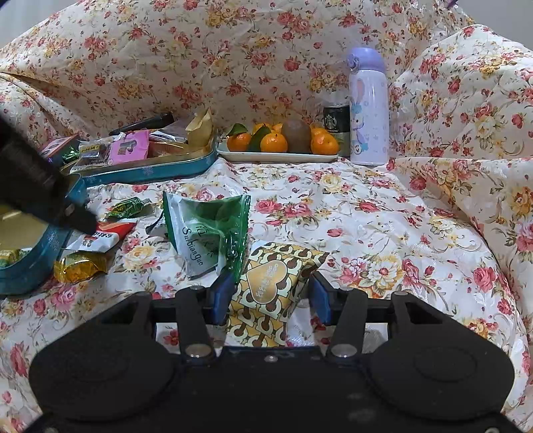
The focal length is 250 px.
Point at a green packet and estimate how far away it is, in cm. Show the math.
Position in the image: (208, 233)
Endpoints: (204, 273), (206, 201)
Size in pixels = sqrt((206 - 204)^2 + (273 - 201)^2) = 72 px
True size ≈ 5.1 cm
Depth = focal length * true size / size in pixels = 250 * 5.1 / 72 = 17.7 cm
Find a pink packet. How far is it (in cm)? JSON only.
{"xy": [132, 148], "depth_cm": 32.4}
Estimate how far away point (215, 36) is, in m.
0.336
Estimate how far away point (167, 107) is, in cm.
43.2
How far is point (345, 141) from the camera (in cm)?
39.4
